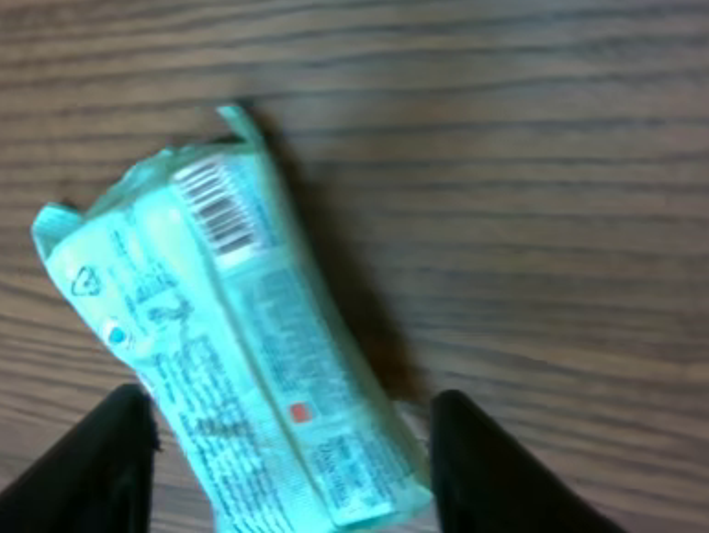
| offset from gripper axis to the green packet | left 0.00m and down 0.05m |
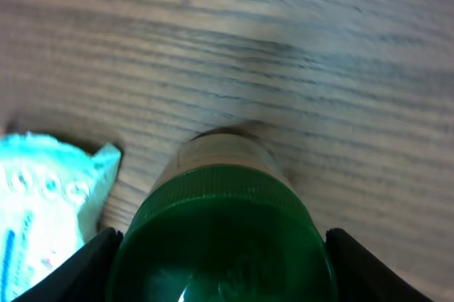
| offset from gripper axis to the green bottle | left 0.00m and up 0.01m |
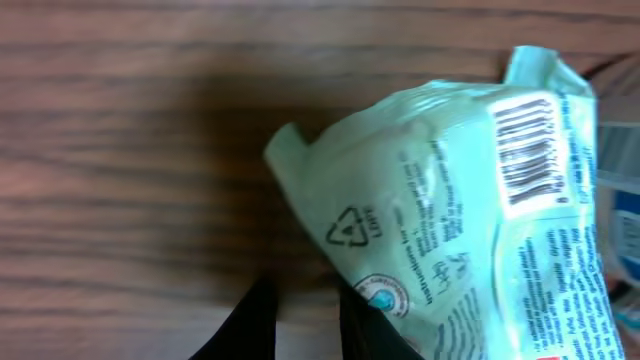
| offset from gripper axis to the green packet | right 0.03m and up 0.04m |
